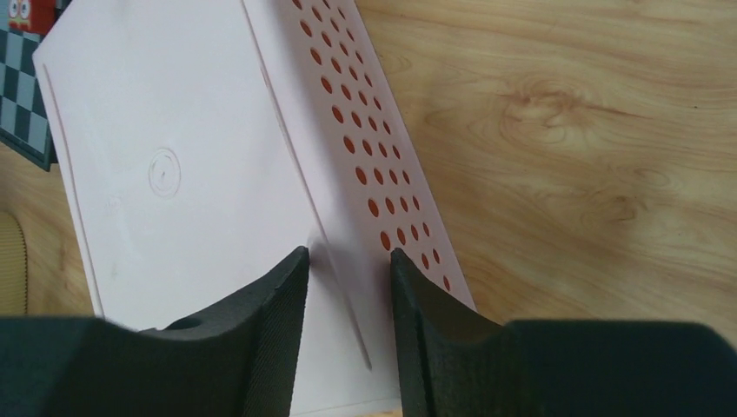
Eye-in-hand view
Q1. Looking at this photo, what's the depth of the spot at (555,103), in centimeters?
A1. 17.8cm

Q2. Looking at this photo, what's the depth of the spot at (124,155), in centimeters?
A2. 20.6cm

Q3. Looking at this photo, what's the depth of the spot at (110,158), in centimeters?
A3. 21.2cm

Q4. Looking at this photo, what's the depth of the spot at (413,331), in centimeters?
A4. 7.7cm

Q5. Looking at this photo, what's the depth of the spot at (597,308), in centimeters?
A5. 17.3cm

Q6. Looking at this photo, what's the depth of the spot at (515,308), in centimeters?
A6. 19.0cm

